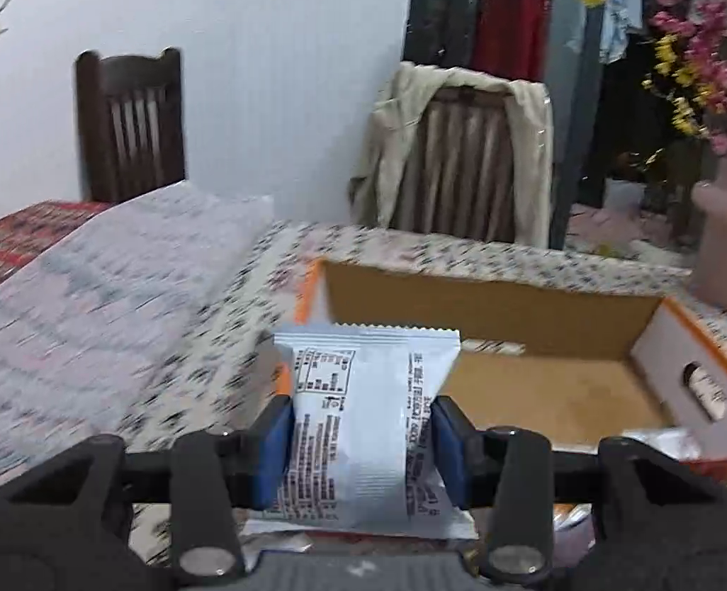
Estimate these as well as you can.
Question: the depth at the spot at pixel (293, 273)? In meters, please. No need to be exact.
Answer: about 0.58 meters

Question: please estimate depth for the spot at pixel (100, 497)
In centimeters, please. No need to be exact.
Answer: about 7 centimeters

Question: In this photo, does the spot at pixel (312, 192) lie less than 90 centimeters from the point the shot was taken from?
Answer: no

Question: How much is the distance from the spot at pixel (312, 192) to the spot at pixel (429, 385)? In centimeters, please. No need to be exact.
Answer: about 192 centimeters

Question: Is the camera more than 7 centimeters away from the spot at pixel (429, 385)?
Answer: yes

